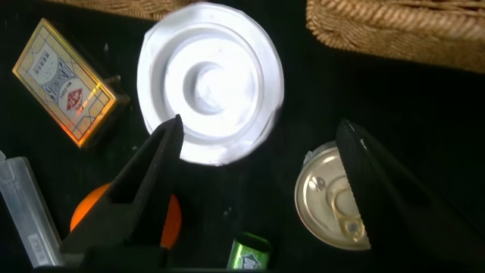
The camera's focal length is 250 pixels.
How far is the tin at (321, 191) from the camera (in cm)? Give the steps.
Physical size ≈ 6.6 cm
Edge pixels: (308, 152), (340, 248)
Size in the image = √((340 - 308)² + (248 - 152)²) = 101 px
Depth = focal length × physical size / size in the image = 250 × 6.6 / 101 = 16.3 cm
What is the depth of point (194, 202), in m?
0.215
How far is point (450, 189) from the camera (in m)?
0.161
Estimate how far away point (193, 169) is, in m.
0.211
